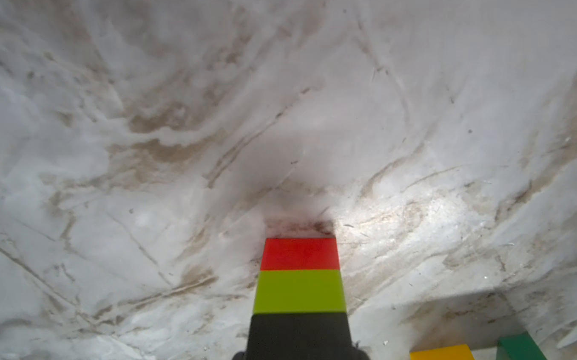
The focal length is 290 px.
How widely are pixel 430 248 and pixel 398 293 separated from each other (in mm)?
28

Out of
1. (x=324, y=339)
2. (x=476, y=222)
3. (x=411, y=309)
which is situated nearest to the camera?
(x=324, y=339)

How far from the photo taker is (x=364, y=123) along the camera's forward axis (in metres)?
0.103

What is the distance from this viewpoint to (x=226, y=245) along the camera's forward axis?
0.130 m

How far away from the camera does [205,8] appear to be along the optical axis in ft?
0.305

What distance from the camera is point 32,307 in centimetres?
15.6

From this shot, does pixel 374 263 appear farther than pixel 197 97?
Yes

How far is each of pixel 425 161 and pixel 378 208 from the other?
0.025 m

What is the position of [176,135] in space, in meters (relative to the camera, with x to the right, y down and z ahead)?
(-0.041, -0.015, 0.110)

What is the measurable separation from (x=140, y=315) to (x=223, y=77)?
12.7 cm

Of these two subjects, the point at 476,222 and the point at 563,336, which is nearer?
the point at 476,222

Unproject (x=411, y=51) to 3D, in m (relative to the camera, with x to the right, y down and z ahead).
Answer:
(0.039, -0.038, 0.093)

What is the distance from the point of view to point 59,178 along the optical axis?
0.121 meters

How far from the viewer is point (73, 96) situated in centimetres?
10.7

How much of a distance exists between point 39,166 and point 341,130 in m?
0.119

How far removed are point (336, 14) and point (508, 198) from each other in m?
0.093

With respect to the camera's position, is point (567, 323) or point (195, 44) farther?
point (567, 323)

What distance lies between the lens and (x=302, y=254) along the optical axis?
11.6cm

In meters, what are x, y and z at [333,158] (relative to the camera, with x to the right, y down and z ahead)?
(0.017, -0.007, 0.109)

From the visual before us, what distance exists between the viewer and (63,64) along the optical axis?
0.103 metres

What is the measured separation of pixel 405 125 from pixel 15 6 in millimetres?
129

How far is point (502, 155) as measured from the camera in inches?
4.08

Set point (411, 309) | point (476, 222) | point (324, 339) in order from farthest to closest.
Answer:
point (411, 309), point (476, 222), point (324, 339)
